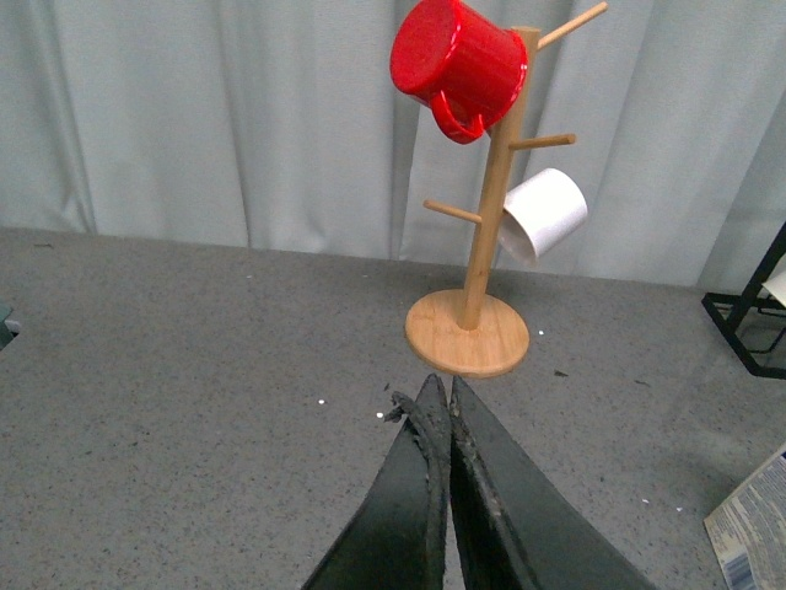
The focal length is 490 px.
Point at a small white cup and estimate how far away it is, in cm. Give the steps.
Position in the image: (544, 208)
Edges: (503, 244), (574, 182)
Span in pixels = √((574 - 503)² + (244 - 182)²) = 94 px
Physical span ≈ 9.0 cm
Distance from the camera = focal length × physical span / span in pixels = 490 × 9.0 / 94 = 46.9 cm
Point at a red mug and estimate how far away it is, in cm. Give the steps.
Position in the image: (455, 60)
Edges: (420, 101), (493, 25)
Span in pixels = √((493 - 420)² + (101 - 25)²) = 105 px
Physical span ≈ 6.9 cm
Distance from the camera = focal length × physical span / span in pixels = 490 × 6.9 / 105 = 32.2 cm
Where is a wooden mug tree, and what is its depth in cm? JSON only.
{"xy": [464, 332], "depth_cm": 51.2}
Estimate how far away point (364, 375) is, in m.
0.47
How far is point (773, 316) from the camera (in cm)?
58.5
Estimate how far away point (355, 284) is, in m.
0.59
